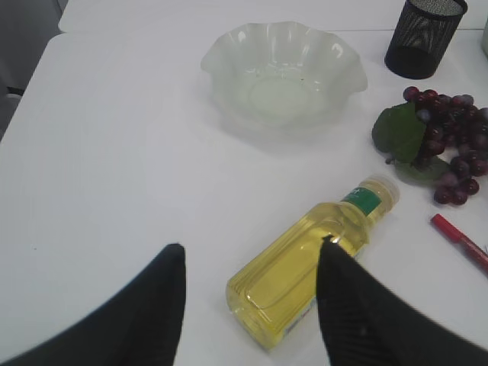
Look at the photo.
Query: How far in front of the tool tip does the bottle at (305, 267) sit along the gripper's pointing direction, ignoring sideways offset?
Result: 0.174 metres.
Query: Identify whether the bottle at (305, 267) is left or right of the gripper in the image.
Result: Right.
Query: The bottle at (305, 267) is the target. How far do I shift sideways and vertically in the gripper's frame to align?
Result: Right: 0.050 metres / down: 0.123 metres.
